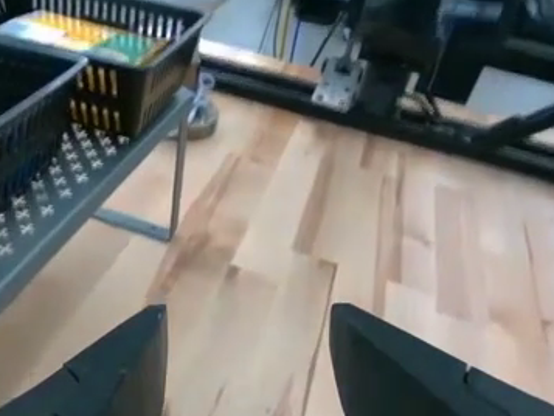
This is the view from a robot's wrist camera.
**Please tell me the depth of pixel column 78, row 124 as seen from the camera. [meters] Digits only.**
0.284

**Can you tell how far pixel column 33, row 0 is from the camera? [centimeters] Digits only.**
34.3

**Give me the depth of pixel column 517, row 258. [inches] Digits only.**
20.4

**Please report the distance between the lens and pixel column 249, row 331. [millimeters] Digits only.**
370

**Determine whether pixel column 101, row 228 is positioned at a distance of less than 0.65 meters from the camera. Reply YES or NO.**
YES

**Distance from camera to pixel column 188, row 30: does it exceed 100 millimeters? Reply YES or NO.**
YES

